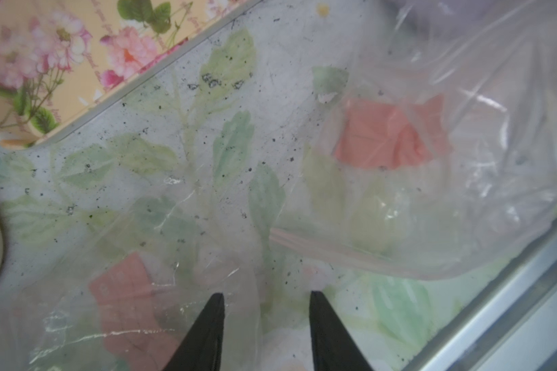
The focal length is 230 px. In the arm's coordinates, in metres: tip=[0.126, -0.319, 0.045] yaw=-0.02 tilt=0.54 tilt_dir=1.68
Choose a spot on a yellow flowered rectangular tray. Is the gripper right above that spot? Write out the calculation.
Yellow flowered rectangular tray: pixel (55, 46)
Where the gripper would land: (274, 276)
Error right in the picture ≈ -0.141 m
Error up in the picture ≈ 0.134 m
Picture right, in the arm's axes = (cos(yaw), sin(yaw)) = (cos(-0.02), sin(-0.02)) = (1.000, -0.020)
Picture up, in the arm's axes = (-sin(yaw), cos(yaw)) = (0.020, 1.000)
Move = error right × picture right + error up × picture up = -0.141 × (1.000, -0.020) + 0.134 × (0.020, 1.000) = (-0.138, 0.137) m
New position = tip + move = (0.126, -0.319) + (-0.138, 0.137) = (-0.012, -0.182) m
Length of the move = √((-0.138)² + 0.137²) = 0.194 m
Lined up (within 0.02 m)? 0.194 ≥ 0.02, so no
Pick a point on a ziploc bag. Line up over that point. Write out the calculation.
Ziploc bag: pixel (94, 327)
Where the gripper would land: (274, 276)
Error right in the picture ≈ -0.108 m
Error up in the picture ≈ -0.030 m
Picture right, in the arm's axes = (cos(yaw), sin(yaw)) = (cos(-0.02), sin(-0.02)) = (1.000, -0.020)
Picture up, in the arm's axes = (-sin(yaw), cos(yaw)) = (0.020, 1.000)
Move = error right × picture right + error up × picture up = -0.108 × (1.000, -0.020) + (-0.030) × (0.020, 1.000) = (-0.109, -0.028) m
New position = tip + move = (0.126, -0.319) + (-0.109, -0.028) = (0.017, -0.347) m
Length of the move = √((-0.109)² + (-0.028)²) = 0.113 m
Already lined up (within 0.02 m)? 0.113 ≥ 0.02, so no
